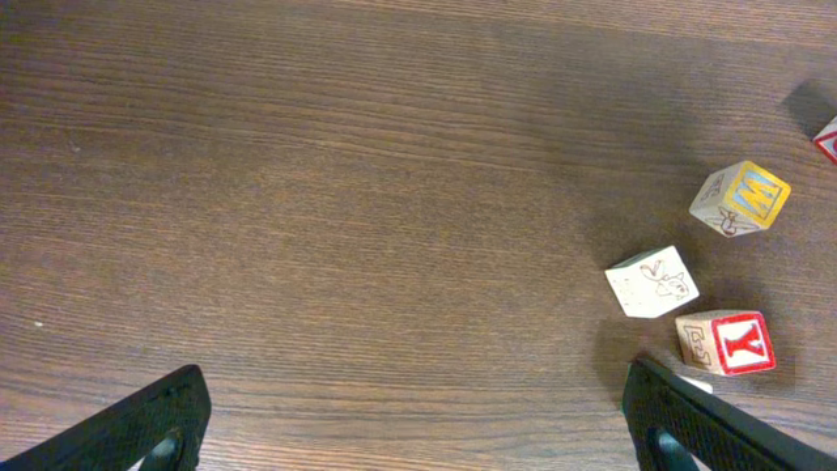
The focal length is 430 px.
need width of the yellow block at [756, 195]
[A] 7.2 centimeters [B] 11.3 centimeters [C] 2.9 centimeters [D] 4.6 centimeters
C
